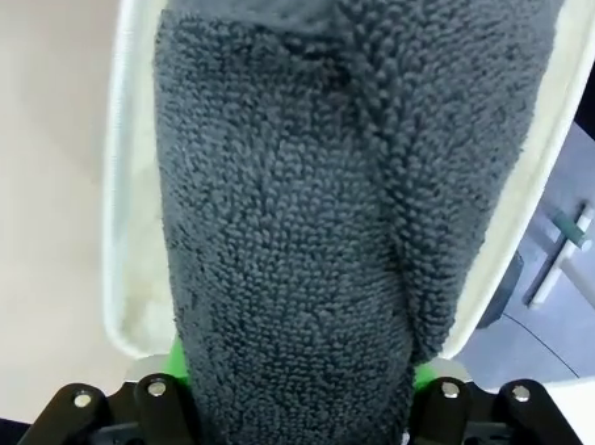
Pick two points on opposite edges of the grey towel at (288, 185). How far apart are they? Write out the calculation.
True size: about 6.4 cm
Endpoints: (162, 185), (502, 185)
Size in the image = 502 - 162 = 340 px
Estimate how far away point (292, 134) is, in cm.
7.3
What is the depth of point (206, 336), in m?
0.09
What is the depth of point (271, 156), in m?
0.07
